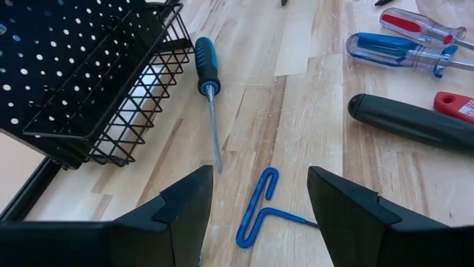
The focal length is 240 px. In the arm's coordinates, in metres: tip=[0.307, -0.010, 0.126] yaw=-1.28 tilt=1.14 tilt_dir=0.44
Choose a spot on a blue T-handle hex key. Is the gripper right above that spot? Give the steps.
Blue T-handle hex key: pixel (253, 203)
Spot straight below the gripper: (299, 258)
Offset right in the image ≈ -0.034 m
Offset up in the image ≈ 0.050 m
Image right, in the arm's axes = (cos(yaw), sin(yaw)) = (cos(-1.28), sin(-1.28)) = (0.287, -0.958)
Image up, in the arm's axes = (-sin(yaw), cos(yaw)) = (0.958, 0.287)
Move = offset right × image right + offset up × image up = -0.034 × (0.287, -0.958) + 0.050 × (0.958, 0.287) = (0.038, 0.047) m
New position = tip + move = (0.307, -0.010) + (0.038, 0.047) = (0.345, 0.037) m
Length of the move = √(0.038² + 0.047²) = 0.060 m
Lined up (within 0.02 m)? 0.060 ≥ 0.02, so no
